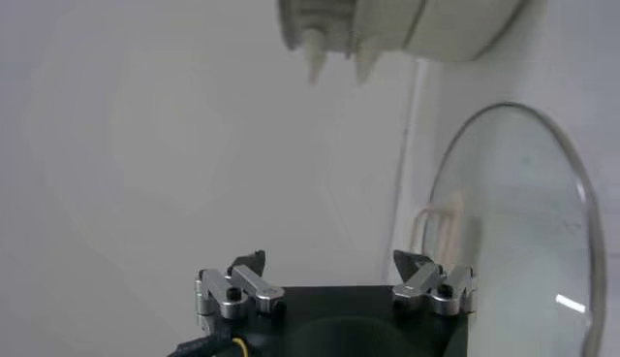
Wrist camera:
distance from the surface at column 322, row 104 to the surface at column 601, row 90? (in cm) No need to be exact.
50 cm.
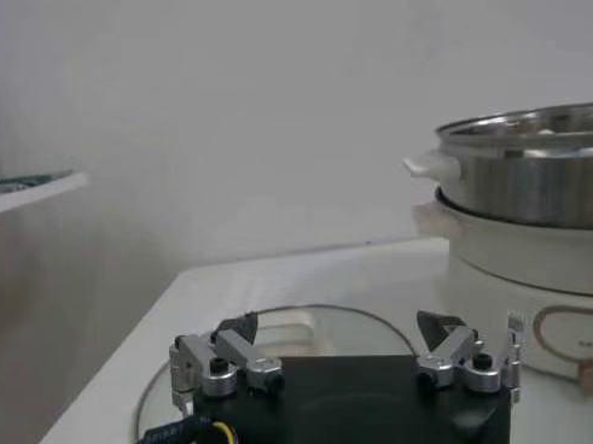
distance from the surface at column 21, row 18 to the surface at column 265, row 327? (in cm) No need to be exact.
68 cm.
